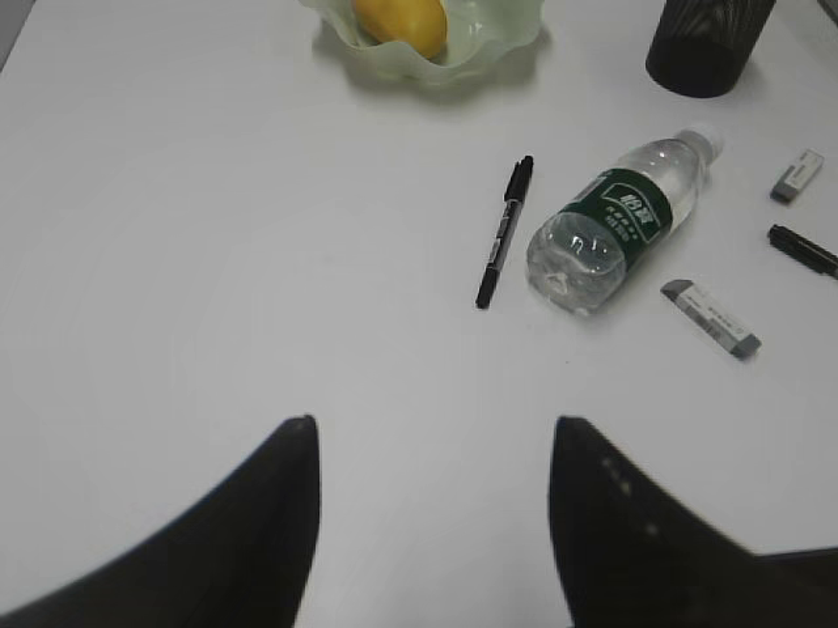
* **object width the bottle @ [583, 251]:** 0.054 m
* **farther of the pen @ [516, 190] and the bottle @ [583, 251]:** The pen
